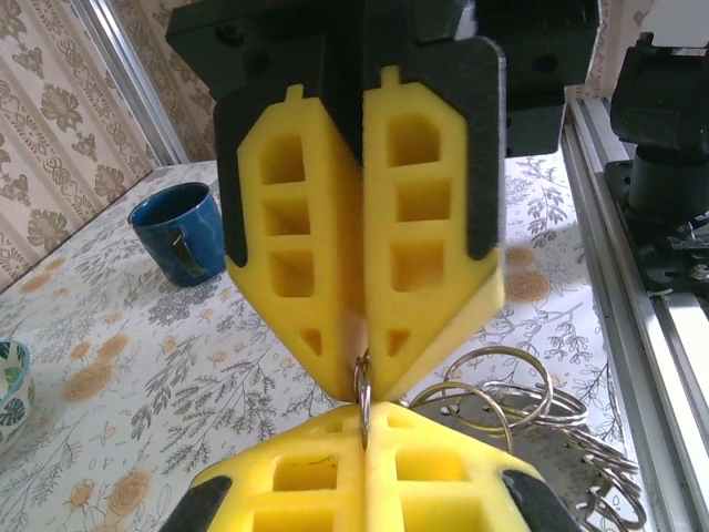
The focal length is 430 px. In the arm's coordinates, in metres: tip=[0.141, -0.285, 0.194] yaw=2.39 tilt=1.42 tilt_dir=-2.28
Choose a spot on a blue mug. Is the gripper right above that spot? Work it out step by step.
Blue mug: at (175, 222)
Spot straight below the gripper: (366, 424)
Offset right in the picture: about -0.207 m
Offset up in the picture: about 0.311 m
Picture right, in the arm's axes = (cos(yaw), sin(yaw)) = (cos(2.39), sin(2.39)) = (-0.731, 0.683)
Picture up, in the arm's axes = (-sin(yaw), cos(yaw)) = (-0.683, -0.731)
Move = offset right * picture right + offset up * picture up = -0.207 * (-0.731, 0.683) + 0.311 * (-0.683, -0.731) = (-0.061, -0.369) m
New position = tip + move = (0.141, -0.285) + (-0.061, -0.369) = (0.080, -0.654) m
Length of the move = sqrt((-0.061)^2 + (-0.369)^2) = 0.374 m
Lined up (within 0.02 m)? 0.374 >= 0.02, so no
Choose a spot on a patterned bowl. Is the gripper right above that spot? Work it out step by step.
Patterned bowl: at (16, 387)
Spot straight below the gripper: (366, 424)
Offset right in the picture: about -0.307 m
Offset up in the picture: about 0.160 m
Picture right, in the arm's axes = (cos(yaw), sin(yaw)) = (cos(2.39), sin(2.39)) = (-0.731, 0.683)
Picture up, in the arm's axes = (-sin(yaw), cos(yaw)) = (-0.683, -0.731)
Move = offset right * picture right + offset up * picture up = -0.307 * (-0.731, 0.683) + 0.160 * (-0.683, -0.731) = (0.115, -0.327) m
New position = tip + move = (0.141, -0.285) + (0.115, -0.327) = (0.256, -0.612) m
Length of the move = sqrt(0.115^2 + (-0.327)^2) = 0.347 m
Lined up (within 0.02 m)? 0.347 >= 0.02, so no
